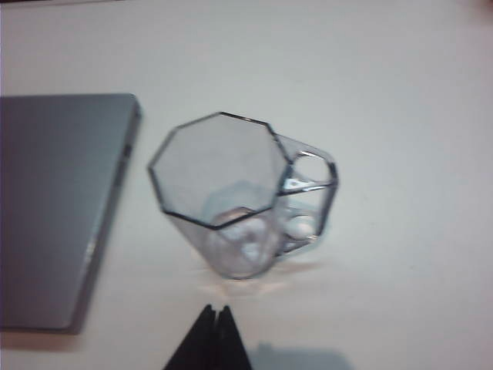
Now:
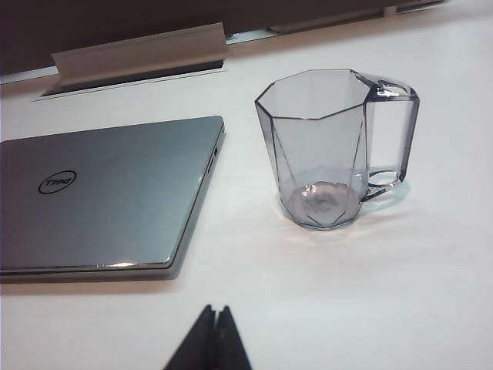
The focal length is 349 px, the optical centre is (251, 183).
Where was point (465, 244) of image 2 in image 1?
[369, 309]
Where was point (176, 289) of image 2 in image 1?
[79, 347]
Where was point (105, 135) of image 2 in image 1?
out of view
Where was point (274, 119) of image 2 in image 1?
[171, 215]
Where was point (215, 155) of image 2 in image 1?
[127, 156]
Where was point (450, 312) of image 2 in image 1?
out of view
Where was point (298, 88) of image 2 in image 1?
[209, 137]
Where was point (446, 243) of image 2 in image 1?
[352, 307]
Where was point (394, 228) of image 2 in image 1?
[306, 281]
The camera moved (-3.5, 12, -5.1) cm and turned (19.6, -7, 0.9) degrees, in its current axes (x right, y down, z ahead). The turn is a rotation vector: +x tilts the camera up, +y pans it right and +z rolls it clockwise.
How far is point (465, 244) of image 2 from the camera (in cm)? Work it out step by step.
Match in image 1: (369, 309)
Lens distortion: small
Corrected for the turn = (369, 309) rotated by (-19.6, 7, -0.9) degrees = (457, 481)
Disparity in y = 481 - 244 = 237 px
Pixels from centre = 481 - 183 = 298 px
Depth = (focal length * move down - pixels from centre * move ahead) / disparity = (349 * 12 - 298 * (-5.1)) / 237 = (4188 - (-1519.8)) / 237 = 5707.8 / 237 = 24.1 cm
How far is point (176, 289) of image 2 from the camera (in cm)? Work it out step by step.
Match in image 1: (79, 347)
Lens distortion: small
Corrected for the turn = (79, 347) rotated by (-19.6, 7, -0.9) degrees = (97, 515)
Disparity in y = 515 - 289 = 226 px
Pixels from centre = 515 - 183 = 332 px
Depth = (focal length * move down - pixels from centre * move ahead) / disparity = (349 * 12 - 332 * (-5.1)) / 226 = (4188 - (-1693.2)) / 226 = 5881.2 / 226 = 26.0 cm
